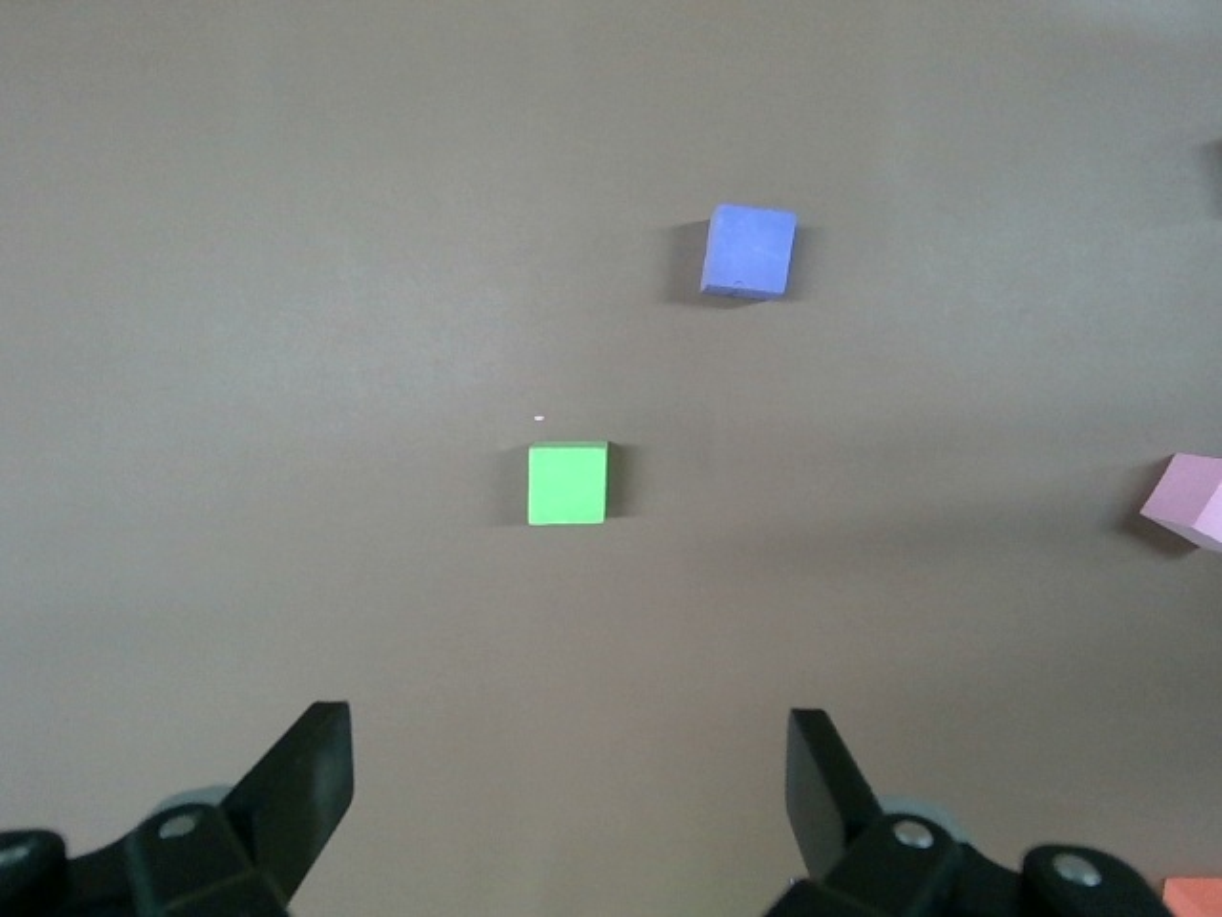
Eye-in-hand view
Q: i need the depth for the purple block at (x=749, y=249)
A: It's 55.6 centimetres away.
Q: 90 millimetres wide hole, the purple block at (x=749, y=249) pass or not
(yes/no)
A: yes
